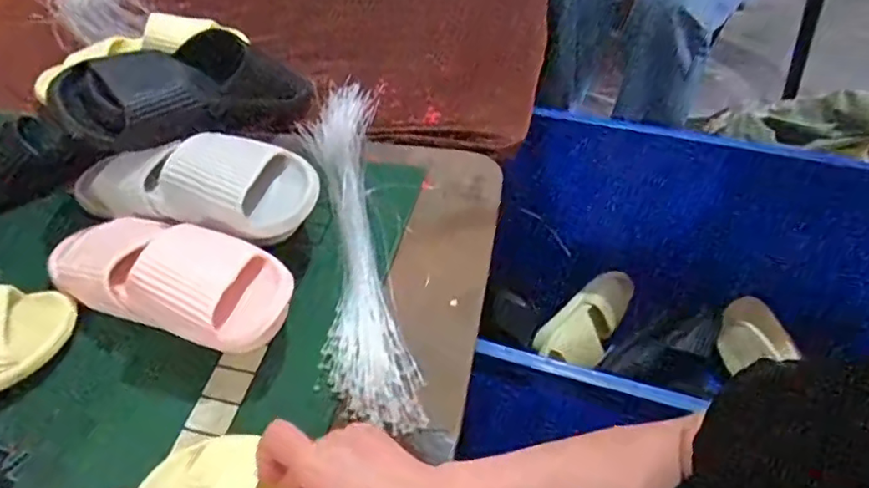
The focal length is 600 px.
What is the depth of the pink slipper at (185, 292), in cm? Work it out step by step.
Edges: (56, 245), (284, 320)
Actual size parallel to the image plane ≈ 22.2 cm
Apparent size = √((284 - 56)² + (320 - 245)²) = 240 px
Distance = focal length · actual size / apparent size = 600 · 22.2 / 240 = 55.5 cm
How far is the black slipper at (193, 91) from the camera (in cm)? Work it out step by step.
Edges: (40, 117), (309, 83)
Actual size parallel to the image plane ≈ 30.2 cm
Apparent size = √((309 - 40)² + (117 - 83)²) = 271 px
Distance = focal length · actual size / apparent size = 600 · 30.2 / 271 = 66.9 cm
